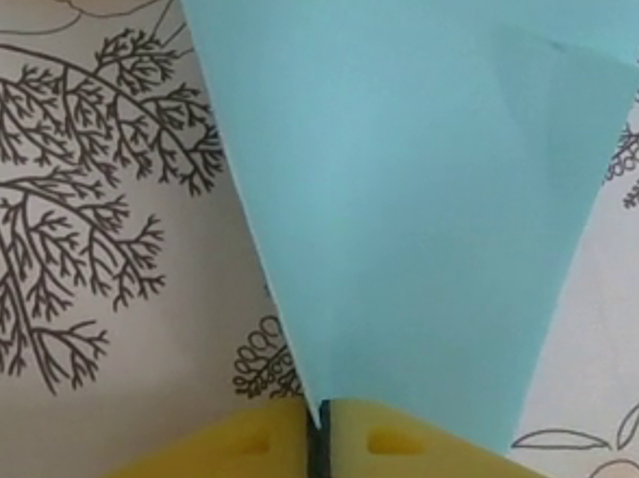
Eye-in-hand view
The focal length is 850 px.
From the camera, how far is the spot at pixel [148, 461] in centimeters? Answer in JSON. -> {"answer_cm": 7.9}
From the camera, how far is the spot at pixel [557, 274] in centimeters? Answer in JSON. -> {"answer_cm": 10.8}
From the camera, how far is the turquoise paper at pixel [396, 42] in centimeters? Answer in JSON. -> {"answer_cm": 10.9}
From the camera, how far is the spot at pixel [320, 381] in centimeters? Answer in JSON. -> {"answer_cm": 10.3}
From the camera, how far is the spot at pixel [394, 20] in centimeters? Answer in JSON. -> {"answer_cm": 10.9}
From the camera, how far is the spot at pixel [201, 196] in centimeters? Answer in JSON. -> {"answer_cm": 10.4}
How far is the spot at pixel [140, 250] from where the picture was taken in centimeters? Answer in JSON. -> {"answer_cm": 10.2}
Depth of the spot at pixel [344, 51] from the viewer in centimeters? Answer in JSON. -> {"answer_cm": 10.8}
